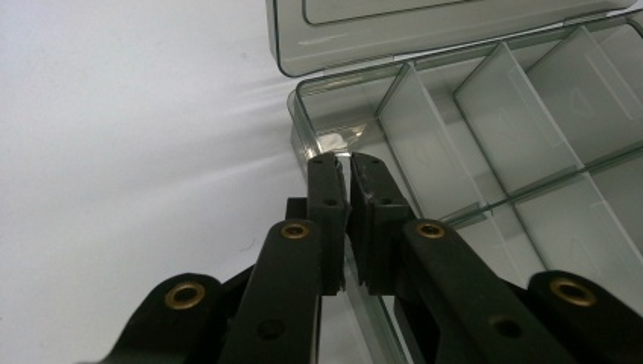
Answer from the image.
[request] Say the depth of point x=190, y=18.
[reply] 17.0 centimeters.
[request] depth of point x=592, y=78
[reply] 15.6 centimeters.
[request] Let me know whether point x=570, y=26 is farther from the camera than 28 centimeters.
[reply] No.
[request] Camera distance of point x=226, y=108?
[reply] 15.6 centimeters.
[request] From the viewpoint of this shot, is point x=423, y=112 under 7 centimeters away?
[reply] No.
